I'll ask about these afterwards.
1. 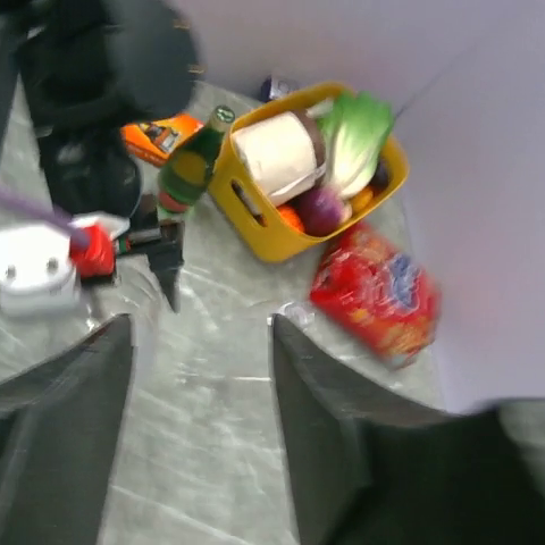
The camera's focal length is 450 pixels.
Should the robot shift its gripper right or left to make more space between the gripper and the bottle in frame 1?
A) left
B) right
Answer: B)
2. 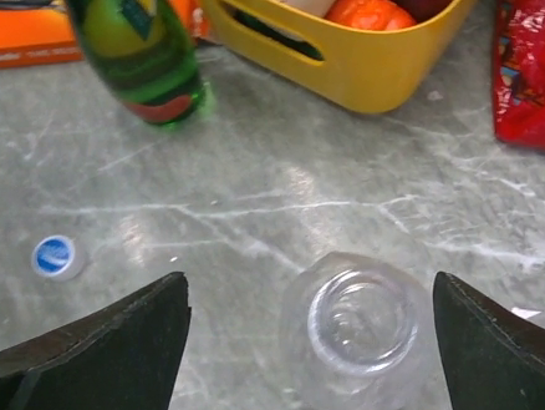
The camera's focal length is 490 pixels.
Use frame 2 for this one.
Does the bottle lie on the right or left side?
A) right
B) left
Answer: B)
